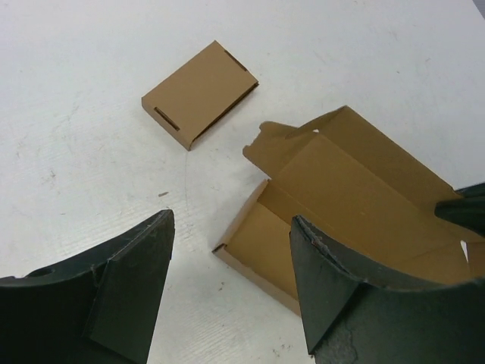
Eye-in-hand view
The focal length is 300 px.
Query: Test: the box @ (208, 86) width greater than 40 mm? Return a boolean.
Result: true
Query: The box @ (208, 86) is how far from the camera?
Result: 37.6 cm
